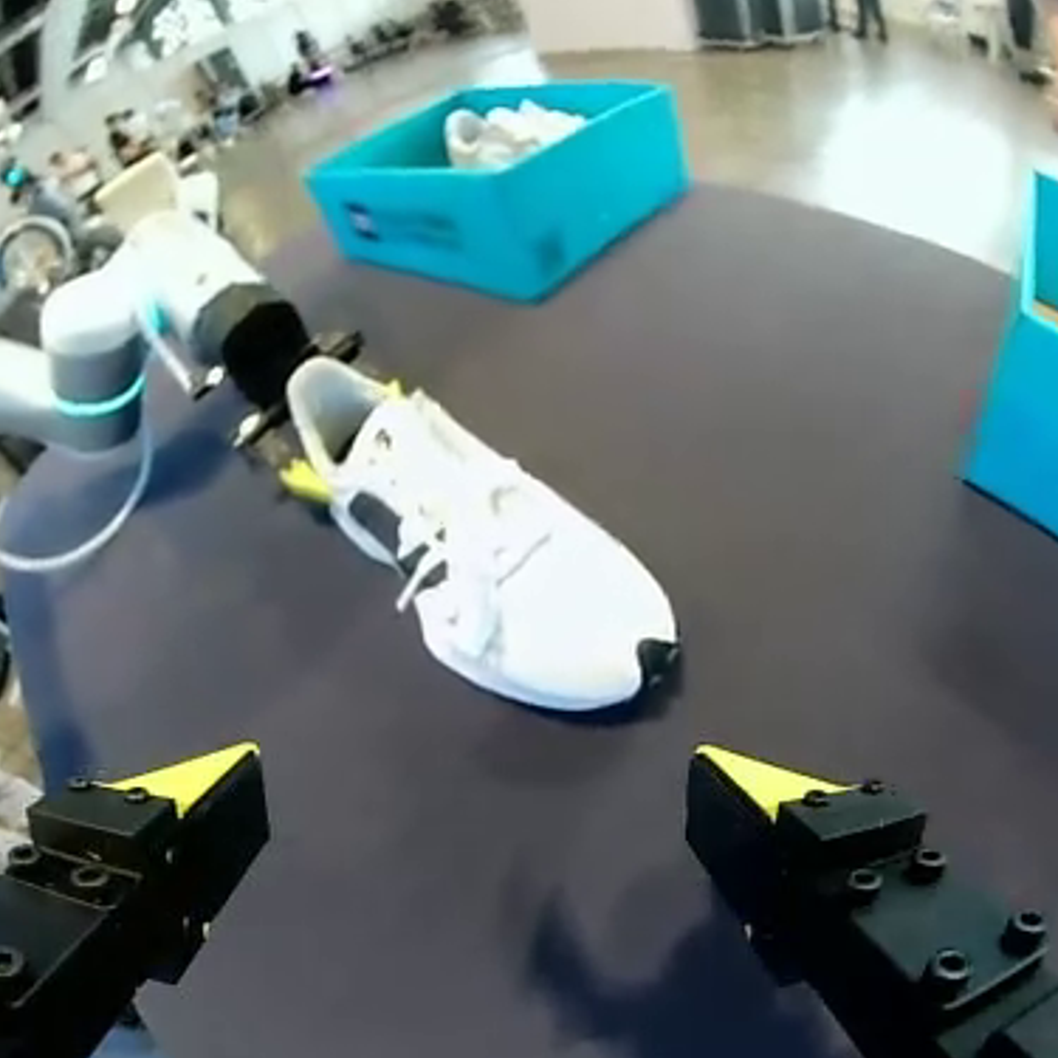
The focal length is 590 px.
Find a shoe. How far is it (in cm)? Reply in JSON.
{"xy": [531, 602], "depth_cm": 28.7}
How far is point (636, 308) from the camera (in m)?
0.492
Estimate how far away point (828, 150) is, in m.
2.147
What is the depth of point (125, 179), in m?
2.112
